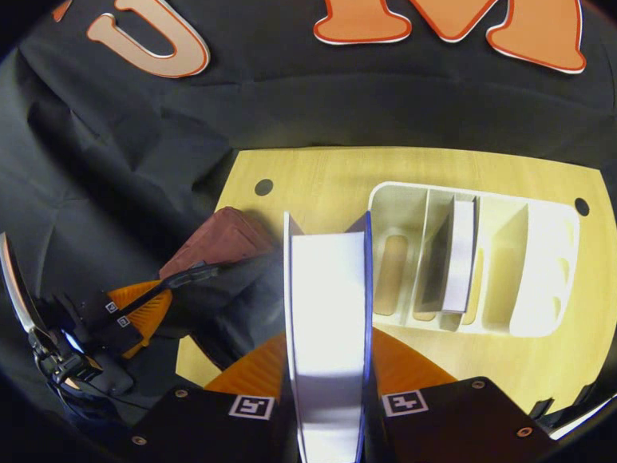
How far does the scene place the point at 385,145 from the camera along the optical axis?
605 millimetres

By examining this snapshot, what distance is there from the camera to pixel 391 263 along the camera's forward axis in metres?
0.49

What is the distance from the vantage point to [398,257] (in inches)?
19.46

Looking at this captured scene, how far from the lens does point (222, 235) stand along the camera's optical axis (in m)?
0.53

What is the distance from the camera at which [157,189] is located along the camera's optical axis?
630 mm

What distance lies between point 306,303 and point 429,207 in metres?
0.35

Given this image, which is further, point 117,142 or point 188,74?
point 117,142

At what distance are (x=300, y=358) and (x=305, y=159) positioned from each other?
2.146 feet

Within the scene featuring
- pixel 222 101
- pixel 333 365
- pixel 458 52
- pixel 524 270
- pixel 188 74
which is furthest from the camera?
pixel 222 101

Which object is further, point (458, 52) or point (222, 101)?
point (222, 101)

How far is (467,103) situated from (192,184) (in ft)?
2.38

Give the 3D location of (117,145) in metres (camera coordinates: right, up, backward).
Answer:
(-0.512, 0.250, -0.498)

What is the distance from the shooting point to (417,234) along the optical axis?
494 millimetres

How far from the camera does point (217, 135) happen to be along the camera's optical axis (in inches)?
25.78

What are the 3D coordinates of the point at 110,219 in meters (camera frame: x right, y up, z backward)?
(-0.596, 0.035, -0.593)

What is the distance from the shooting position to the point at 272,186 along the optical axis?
691 millimetres

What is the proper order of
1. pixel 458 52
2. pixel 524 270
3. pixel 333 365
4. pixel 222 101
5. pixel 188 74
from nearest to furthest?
pixel 333 365, pixel 458 52, pixel 524 270, pixel 188 74, pixel 222 101

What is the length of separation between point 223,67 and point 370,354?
1.604 ft

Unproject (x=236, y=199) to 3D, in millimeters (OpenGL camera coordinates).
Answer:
(-211, 103, -716)

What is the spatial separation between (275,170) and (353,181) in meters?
0.24

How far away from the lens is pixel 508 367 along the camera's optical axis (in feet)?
1.09

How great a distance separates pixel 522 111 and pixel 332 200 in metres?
0.49

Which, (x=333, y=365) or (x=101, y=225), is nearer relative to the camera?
(x=333, y=365)
